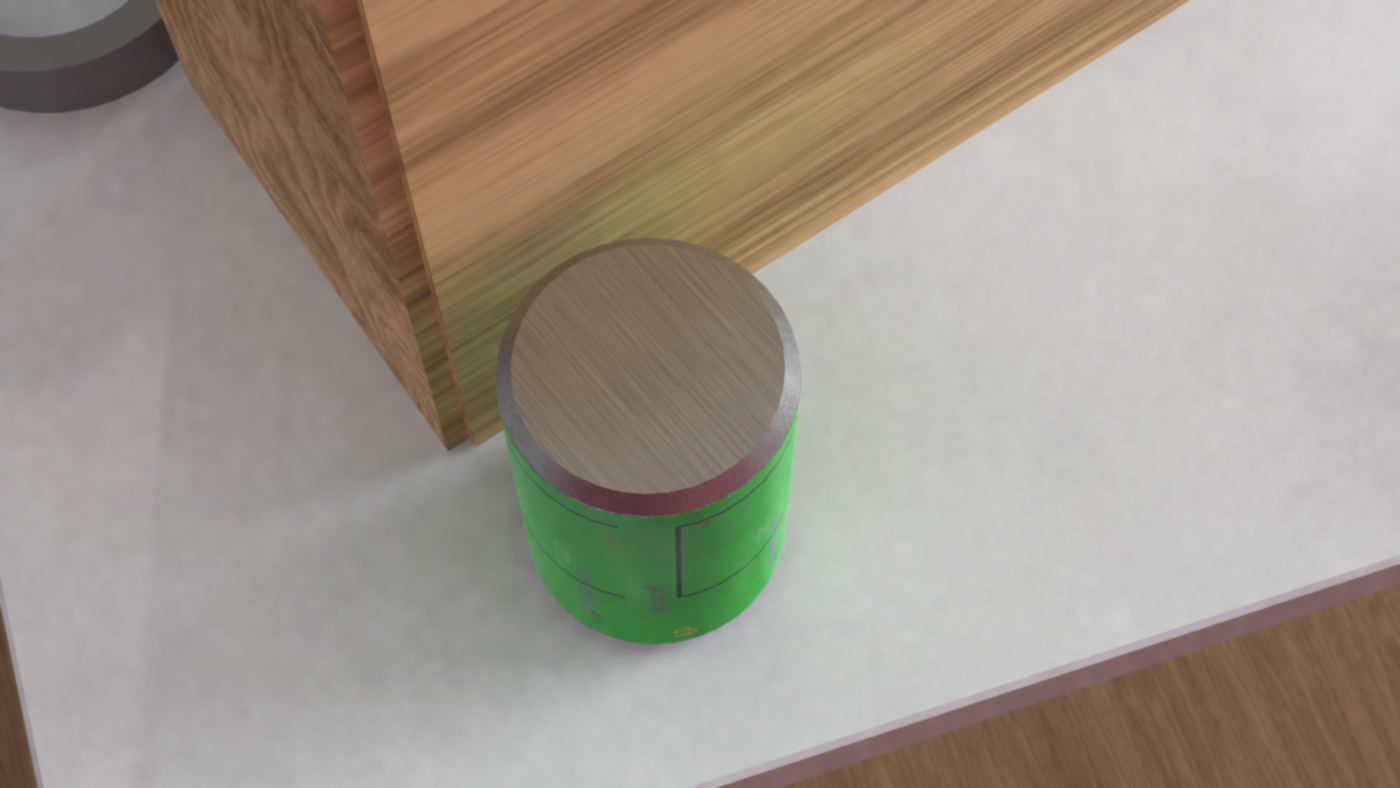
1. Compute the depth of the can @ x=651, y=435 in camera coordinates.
About 495 mm
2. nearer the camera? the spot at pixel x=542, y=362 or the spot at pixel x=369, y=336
The spot at pixel x=542, y=362
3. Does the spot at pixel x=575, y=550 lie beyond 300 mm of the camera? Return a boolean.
True
